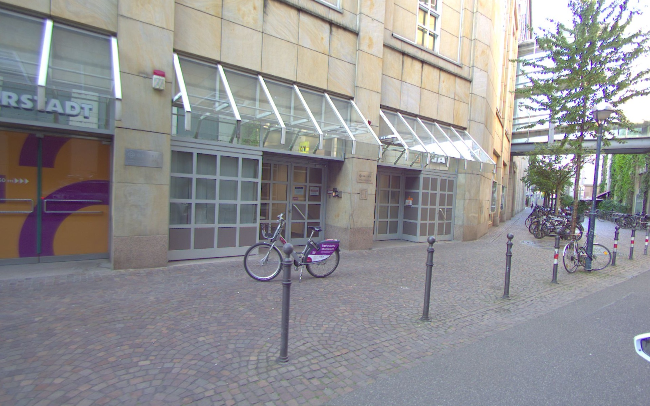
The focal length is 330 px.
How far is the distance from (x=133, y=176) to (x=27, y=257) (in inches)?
92.4

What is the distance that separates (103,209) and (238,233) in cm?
260

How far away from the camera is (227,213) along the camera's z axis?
7.40 meters

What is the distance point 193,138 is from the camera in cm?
796

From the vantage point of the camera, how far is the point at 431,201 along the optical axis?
11.4m

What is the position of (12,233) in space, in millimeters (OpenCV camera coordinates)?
(-5431, 461, 5736)

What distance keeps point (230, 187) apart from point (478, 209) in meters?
9.99

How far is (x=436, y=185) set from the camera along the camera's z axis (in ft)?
37.8

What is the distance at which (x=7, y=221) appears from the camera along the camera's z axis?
18.7 ft

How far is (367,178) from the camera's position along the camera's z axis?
29.6 ft

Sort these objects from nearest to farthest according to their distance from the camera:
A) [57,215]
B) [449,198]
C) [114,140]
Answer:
1. [114,140]
2. [57,215]
3. [449,198]

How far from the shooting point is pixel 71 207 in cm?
621

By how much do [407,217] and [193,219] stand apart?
7.06 m

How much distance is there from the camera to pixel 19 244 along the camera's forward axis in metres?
5.80

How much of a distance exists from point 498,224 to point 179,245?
1705 cm

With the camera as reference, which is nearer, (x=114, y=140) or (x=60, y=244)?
(x=114, y=140)

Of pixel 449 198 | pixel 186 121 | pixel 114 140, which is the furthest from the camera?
pixel 449 198

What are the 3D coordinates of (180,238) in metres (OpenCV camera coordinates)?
(-2.95, 0.63, 6.70)

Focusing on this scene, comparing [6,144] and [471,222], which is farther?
[471,222]

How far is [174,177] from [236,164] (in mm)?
1269

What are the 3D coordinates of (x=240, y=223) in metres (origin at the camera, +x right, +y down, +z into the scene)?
(-1.92, 0.39, 7.40)

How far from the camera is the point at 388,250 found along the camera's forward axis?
8934 mm

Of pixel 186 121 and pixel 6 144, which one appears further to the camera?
pixel 6 144
